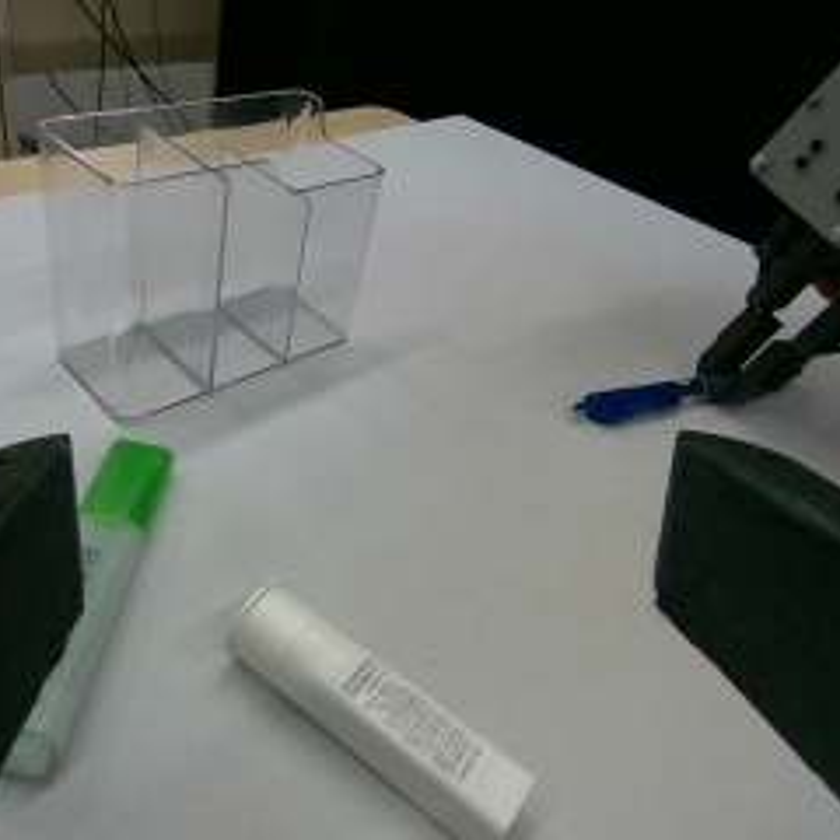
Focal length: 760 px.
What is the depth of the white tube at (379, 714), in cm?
20.0
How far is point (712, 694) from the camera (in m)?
0.243
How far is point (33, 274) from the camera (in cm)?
38.0
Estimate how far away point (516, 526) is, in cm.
29.0
